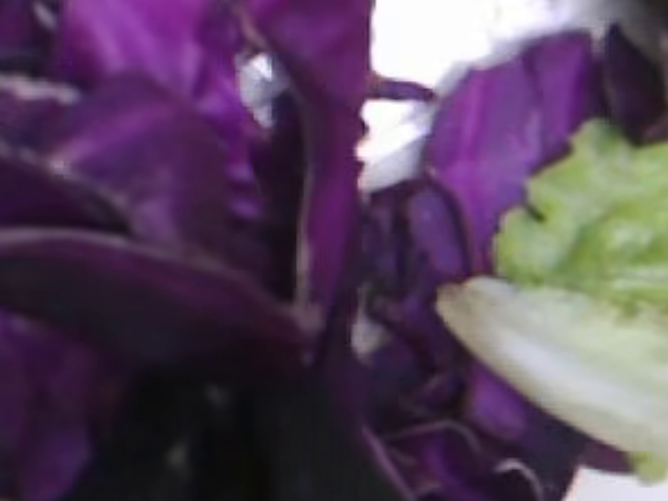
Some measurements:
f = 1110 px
point (551, 268) range from camera: 14.2 cm.
depth to point (252, 325): 10.4 cm.
point (555, 257) camera range: 14.2 cm.
point (576, 66) distance from viewpoint: 14.1 cm.
point (626, 490) depth estimate: 16.8 cm.
point (177, 191) depth estimate: 10.6 cm.
